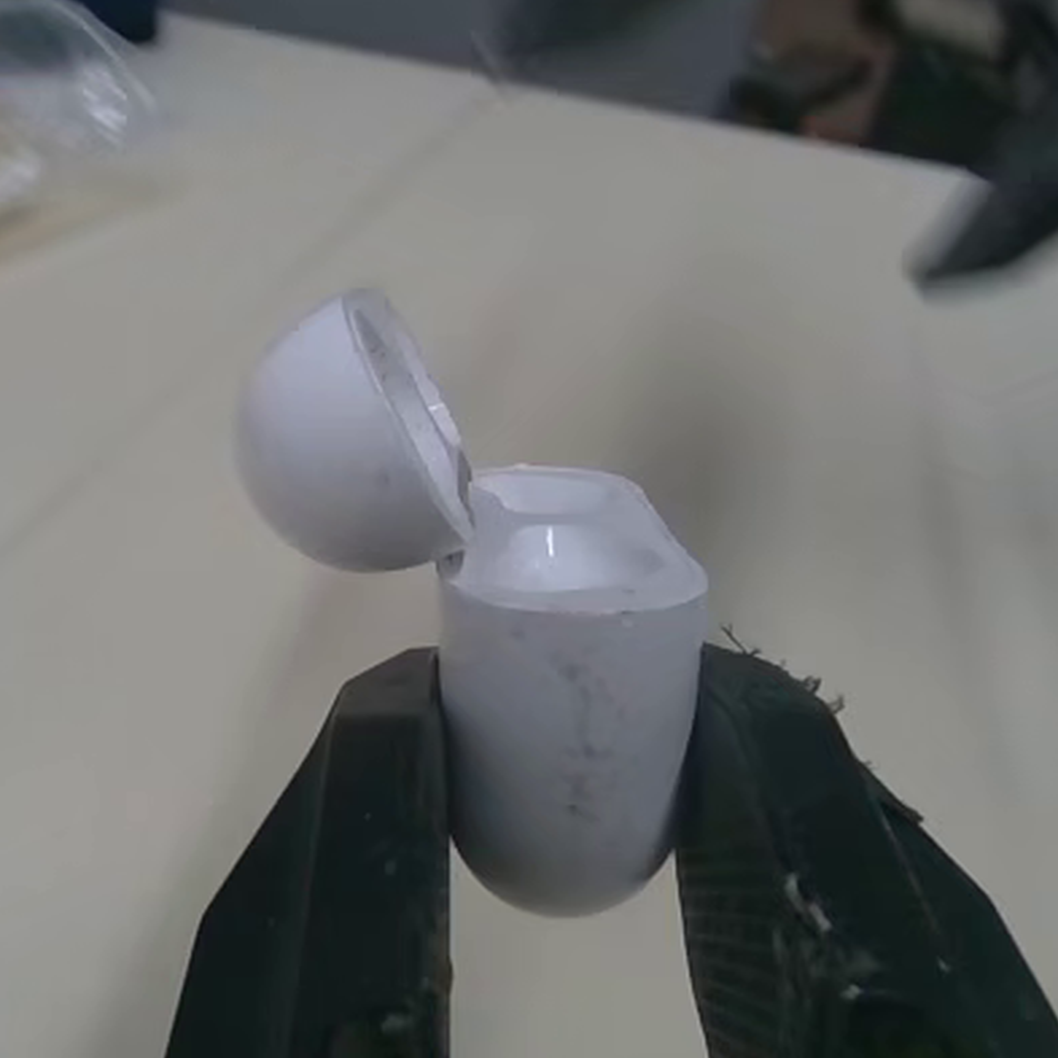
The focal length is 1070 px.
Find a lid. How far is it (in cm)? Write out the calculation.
Location: (354, 469)
Edges: (291, 334), (403, 567)
Apparent size = √((403 - 291)² + (567 - 334)²) = 259 px
Physical size ≈ 1.9 cm
Depth = focal length · physical size / apparent size = 1070 · 1.9 / 259 = 7.8 cm
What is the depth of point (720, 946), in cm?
7.4
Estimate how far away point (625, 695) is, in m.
0.074
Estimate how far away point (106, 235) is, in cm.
45.1
